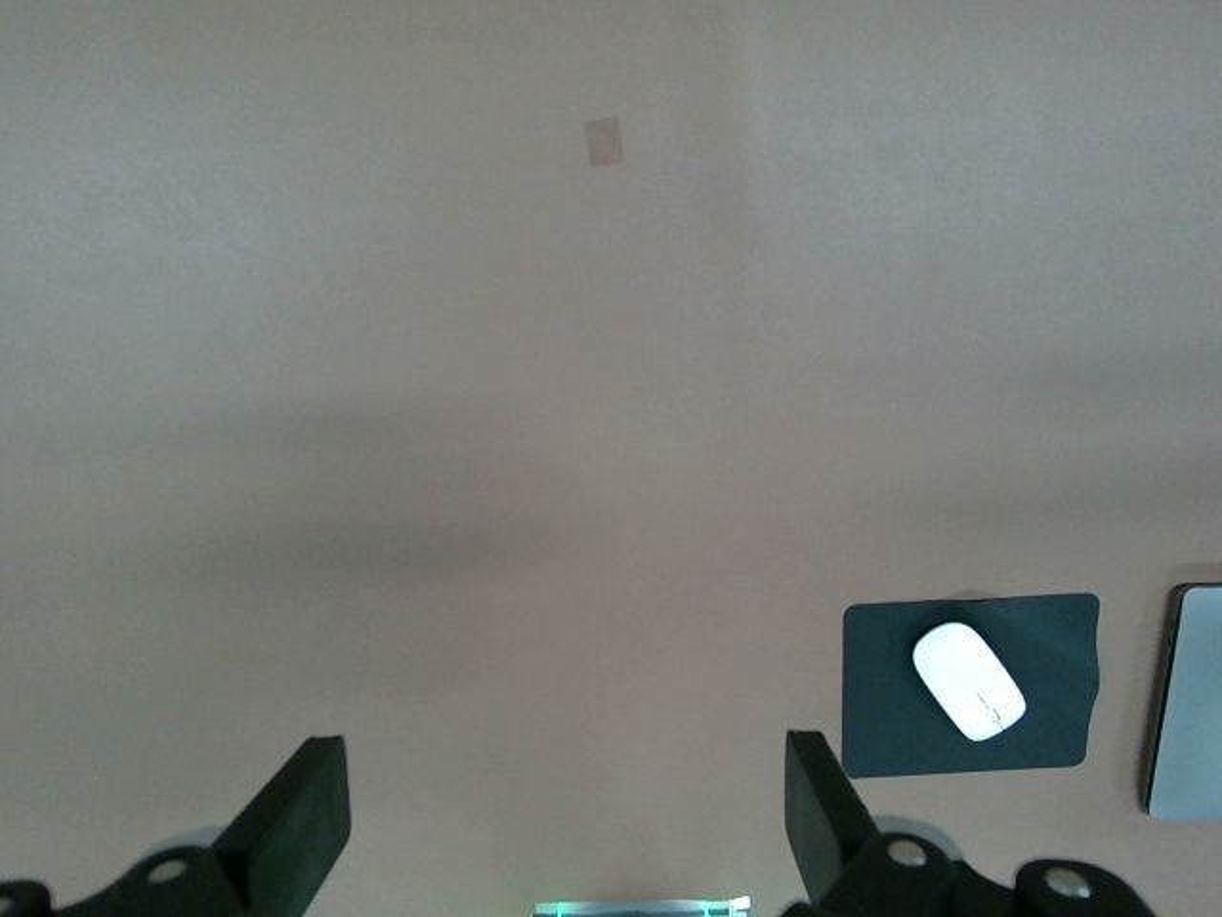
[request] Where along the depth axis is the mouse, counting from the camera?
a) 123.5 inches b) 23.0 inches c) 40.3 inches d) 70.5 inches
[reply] b)
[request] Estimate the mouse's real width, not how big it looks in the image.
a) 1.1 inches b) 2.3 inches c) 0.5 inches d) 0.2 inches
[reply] b)
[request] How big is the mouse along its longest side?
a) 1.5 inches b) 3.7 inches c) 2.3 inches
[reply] b)
